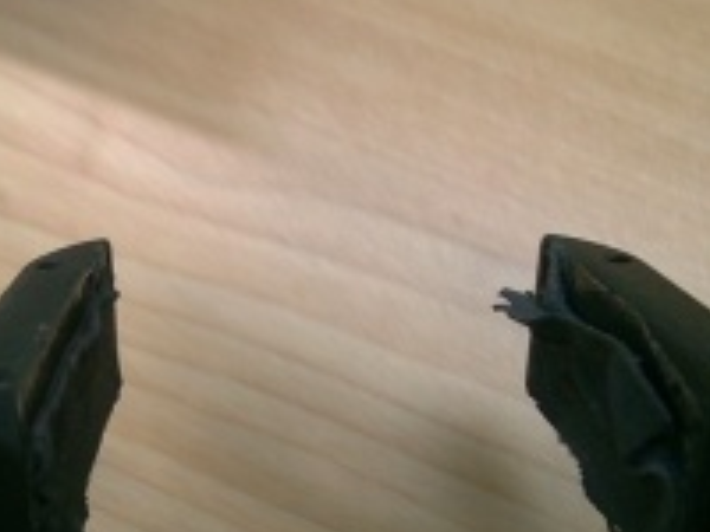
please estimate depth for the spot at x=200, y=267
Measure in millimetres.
140 mm

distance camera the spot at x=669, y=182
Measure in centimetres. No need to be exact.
15 cm

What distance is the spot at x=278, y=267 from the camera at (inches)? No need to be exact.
6 in

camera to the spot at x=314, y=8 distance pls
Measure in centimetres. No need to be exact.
16 cm

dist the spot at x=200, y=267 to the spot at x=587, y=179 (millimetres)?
73 mm

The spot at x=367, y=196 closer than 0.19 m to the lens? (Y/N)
Y

